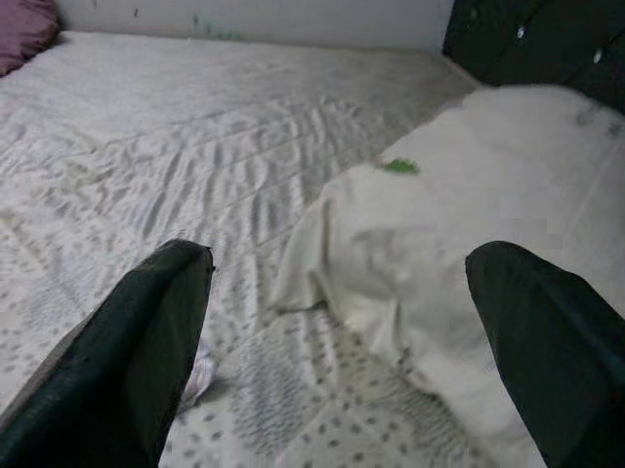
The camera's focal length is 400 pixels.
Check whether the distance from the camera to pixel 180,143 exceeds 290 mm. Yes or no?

Yes

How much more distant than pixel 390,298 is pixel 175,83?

561 mm

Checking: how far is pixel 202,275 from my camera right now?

97 mm

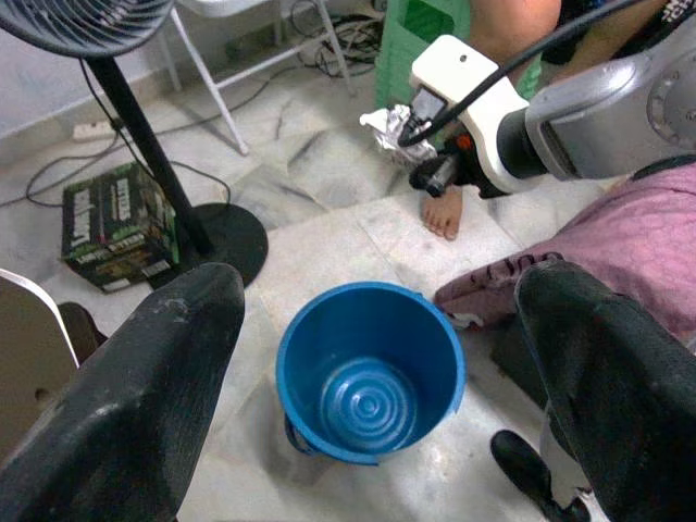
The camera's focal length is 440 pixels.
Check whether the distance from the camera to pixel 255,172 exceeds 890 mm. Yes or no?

Yes

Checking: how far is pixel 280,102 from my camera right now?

1310 mm

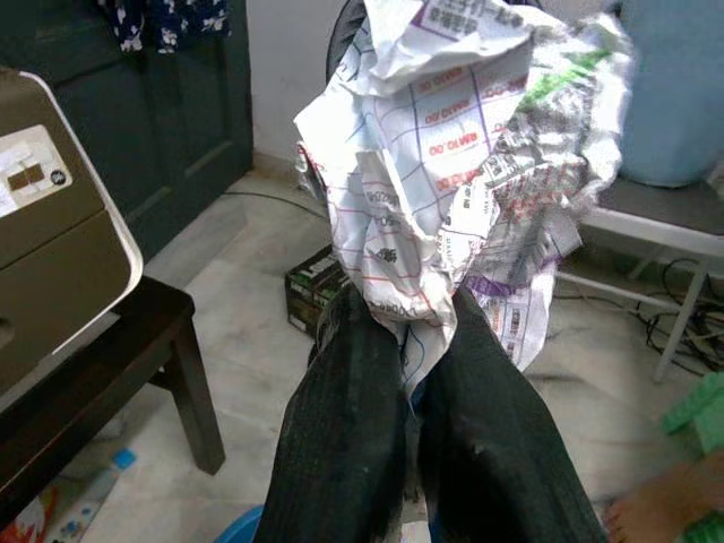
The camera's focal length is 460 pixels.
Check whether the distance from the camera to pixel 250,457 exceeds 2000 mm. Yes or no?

No

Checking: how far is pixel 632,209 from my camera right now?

892 mm

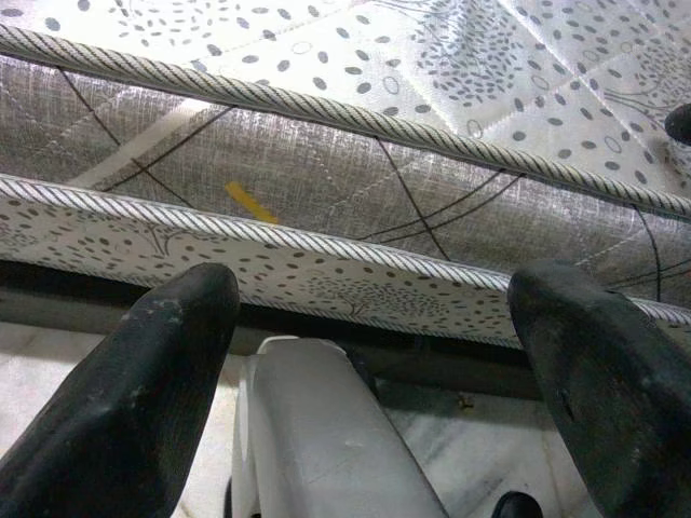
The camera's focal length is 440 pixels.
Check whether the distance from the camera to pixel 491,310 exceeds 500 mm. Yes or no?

No

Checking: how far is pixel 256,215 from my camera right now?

222 mm

